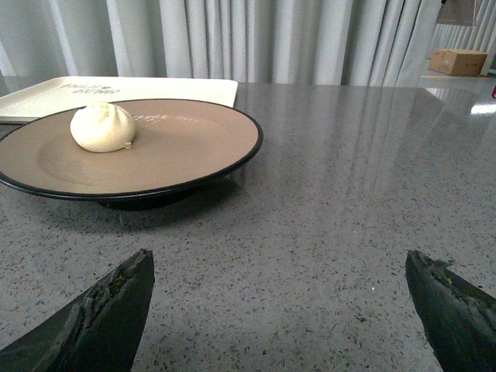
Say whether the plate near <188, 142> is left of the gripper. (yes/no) Yes.
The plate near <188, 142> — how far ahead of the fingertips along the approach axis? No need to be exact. 22 centimeters.
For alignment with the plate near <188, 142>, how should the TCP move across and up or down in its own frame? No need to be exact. Left by 7 centimeters / down by 5 centimeters.
